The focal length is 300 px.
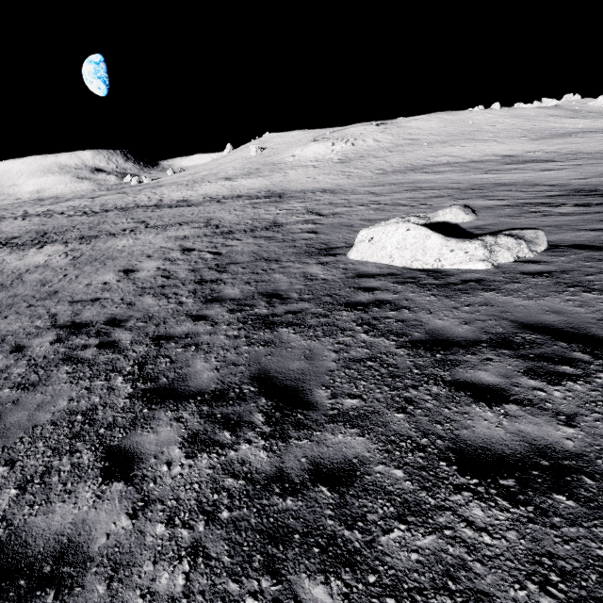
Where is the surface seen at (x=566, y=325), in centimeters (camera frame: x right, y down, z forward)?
(398, 36, 453)

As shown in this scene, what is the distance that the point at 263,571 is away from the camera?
2119 mm

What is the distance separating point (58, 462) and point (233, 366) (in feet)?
7.59

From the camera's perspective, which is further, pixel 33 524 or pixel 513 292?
pixel 513 292

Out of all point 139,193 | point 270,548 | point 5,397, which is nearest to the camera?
point 270,548

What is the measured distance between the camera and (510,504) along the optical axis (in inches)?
90.1

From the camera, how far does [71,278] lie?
42.2 feet

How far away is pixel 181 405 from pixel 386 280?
5694 millimetres

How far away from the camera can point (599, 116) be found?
5472cm

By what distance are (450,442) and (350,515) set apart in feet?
3.98

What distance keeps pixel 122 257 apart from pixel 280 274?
10001 mm

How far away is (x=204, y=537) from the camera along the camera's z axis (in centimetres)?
240

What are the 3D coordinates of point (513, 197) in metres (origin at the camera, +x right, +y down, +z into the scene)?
(12.16, -5.96, 17.25)

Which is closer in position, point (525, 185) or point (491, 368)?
point (491, 368)

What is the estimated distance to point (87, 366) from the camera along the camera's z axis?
18.2ft

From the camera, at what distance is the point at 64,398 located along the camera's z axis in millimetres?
4668

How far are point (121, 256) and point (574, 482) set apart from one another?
58.0ft

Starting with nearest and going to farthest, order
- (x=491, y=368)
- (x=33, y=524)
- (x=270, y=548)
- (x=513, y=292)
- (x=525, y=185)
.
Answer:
(x=270, y=548)
(x=33, y=524)
(x=491, y=368)
(x=513, y=292)
(x=525, y=185)

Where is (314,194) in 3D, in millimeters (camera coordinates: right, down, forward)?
(1238, -10408, 29344)

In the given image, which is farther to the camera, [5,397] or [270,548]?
[5,397]

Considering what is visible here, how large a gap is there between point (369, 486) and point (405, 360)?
2.06 meters

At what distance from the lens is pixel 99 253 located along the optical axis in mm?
16641

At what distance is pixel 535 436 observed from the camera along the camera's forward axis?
9.25 ft
